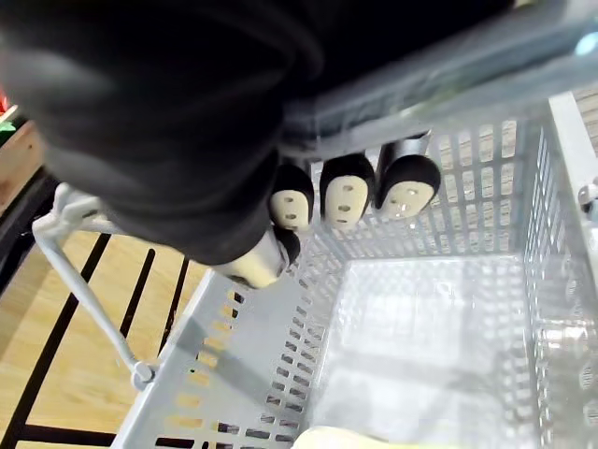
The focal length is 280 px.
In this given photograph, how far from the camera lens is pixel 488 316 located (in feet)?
0.952

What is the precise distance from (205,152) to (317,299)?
0.312m

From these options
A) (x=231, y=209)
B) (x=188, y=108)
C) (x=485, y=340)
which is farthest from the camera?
(x=485, y=340)

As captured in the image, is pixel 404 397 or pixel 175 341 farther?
pixel 404 397

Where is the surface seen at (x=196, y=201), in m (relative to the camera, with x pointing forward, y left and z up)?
(0.063, 0.022, 0.008)

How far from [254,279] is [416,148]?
73 millimetres

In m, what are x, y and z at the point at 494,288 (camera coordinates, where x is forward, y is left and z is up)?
(0.297, -0.212, -0.055)

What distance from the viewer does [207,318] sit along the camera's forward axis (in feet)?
0.723

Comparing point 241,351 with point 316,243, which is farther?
point 316,243

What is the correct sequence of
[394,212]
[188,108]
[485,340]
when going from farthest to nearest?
[485,340] > [394,212] > [188,108]

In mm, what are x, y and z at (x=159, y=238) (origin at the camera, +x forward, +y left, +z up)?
(83, 39, 0)

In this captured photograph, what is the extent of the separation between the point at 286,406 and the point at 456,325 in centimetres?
19.9

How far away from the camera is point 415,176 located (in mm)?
91

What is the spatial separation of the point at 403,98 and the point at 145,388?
0.206m

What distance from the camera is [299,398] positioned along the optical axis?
312 mm

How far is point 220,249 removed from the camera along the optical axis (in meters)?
0.082

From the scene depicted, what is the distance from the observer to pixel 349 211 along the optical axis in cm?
10.2

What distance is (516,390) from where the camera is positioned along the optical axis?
250 mm

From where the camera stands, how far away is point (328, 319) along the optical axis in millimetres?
365

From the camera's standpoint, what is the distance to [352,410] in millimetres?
308

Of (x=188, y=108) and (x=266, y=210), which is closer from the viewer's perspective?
(x=188, y=108)

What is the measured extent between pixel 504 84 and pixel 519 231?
28.5cm

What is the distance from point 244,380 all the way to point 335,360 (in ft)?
0.437
